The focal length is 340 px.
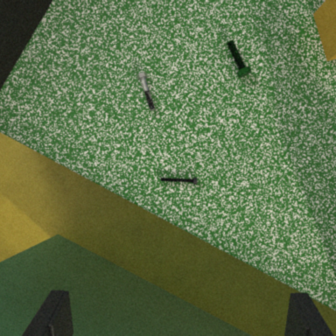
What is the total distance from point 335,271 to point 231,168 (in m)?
0.153

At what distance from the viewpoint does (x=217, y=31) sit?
0.354 meters

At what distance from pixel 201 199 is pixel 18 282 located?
0.434 m

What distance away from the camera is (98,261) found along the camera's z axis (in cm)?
93.6

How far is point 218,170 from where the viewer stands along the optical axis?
34.7cm

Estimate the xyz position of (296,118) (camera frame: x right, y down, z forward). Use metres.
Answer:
(0.136, -0.052, 0.351)

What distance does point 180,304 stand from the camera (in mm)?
935

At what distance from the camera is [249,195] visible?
34.7 cm

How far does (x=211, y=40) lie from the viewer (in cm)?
35.3

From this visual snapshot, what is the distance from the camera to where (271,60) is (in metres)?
0.353

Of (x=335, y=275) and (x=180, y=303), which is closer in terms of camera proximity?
(x=335, y=275)

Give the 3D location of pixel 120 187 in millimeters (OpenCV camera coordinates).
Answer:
(-47, 20, 345)

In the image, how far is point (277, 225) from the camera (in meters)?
0.346

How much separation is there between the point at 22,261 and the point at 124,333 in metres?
0.256

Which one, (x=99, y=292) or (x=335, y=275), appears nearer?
(x=335, y=275)

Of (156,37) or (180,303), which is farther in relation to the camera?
(180,303)

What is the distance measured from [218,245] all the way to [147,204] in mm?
84

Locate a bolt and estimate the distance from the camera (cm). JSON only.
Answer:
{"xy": [181, 180], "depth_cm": 34.1}
